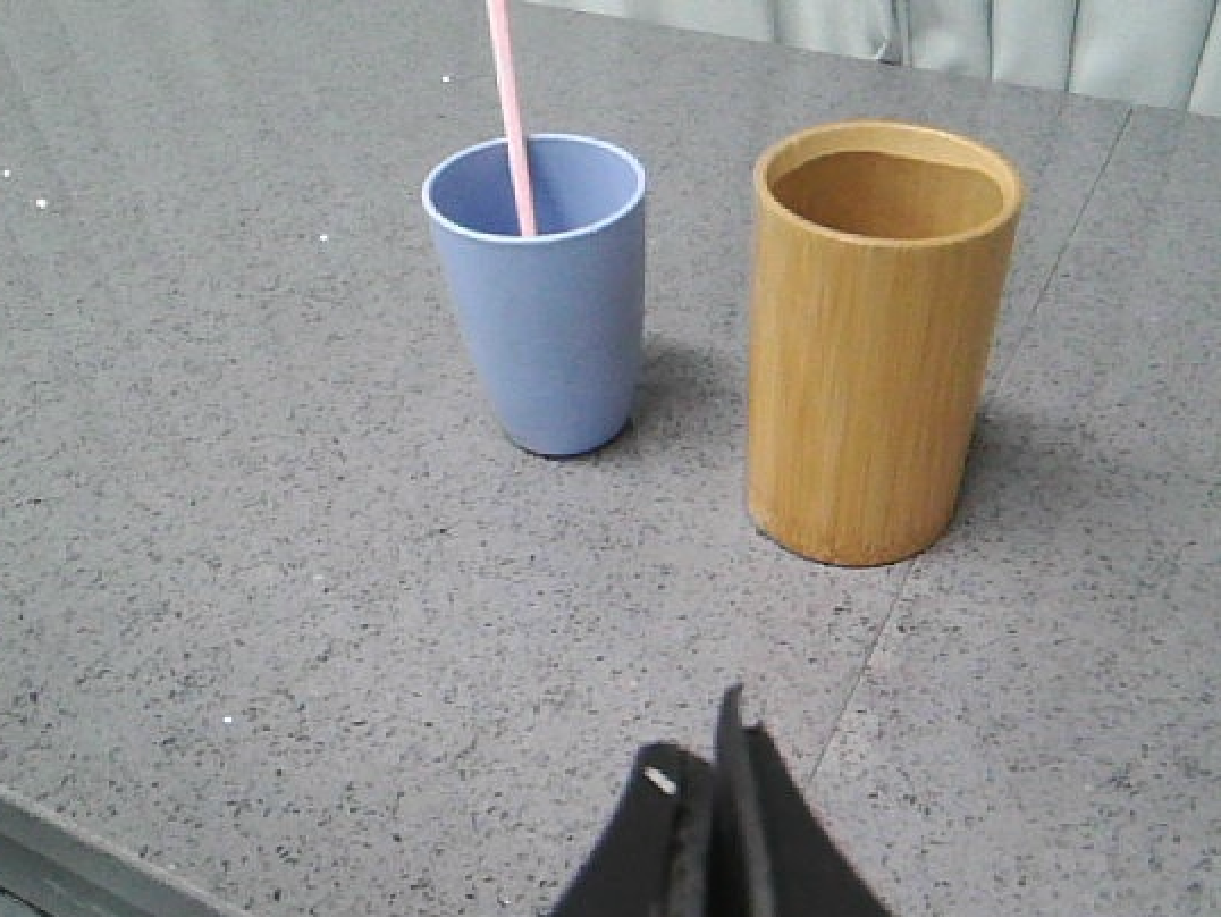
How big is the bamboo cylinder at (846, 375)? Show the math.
True size ≈ 14.9 cm
Edge pixels: (807, 555), (903, 123)
Size in the image = √((903 − 807)² + (555 − 123)²) = 443 px
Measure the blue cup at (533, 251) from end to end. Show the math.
True size ≈ 11.7 cm
Edge pixels: (533, 139), (533, 450)
Size in the image = 450 − 139 = 311 px
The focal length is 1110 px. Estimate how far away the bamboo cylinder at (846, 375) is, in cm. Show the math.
Depth = focal length × true size / size in the image = 1110 × 14.9 / 443 = 37.3 cm
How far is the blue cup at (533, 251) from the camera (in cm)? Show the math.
Depth = focal length × true size / size in the image = 1110 × 11.7 / 311 = 41.8 cm
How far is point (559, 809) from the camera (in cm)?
33.3
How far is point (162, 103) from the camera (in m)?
0.701
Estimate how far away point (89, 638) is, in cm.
38.4
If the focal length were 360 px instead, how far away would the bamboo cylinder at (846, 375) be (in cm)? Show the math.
Depth = focal length × true size / size in the image = 360 × 14.9 / 443 = 12.1 cm
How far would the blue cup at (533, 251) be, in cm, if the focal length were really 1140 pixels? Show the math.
Depth = focal length × true size / size in the image = 1140 × 11.7 / 311 = 42.9 cm
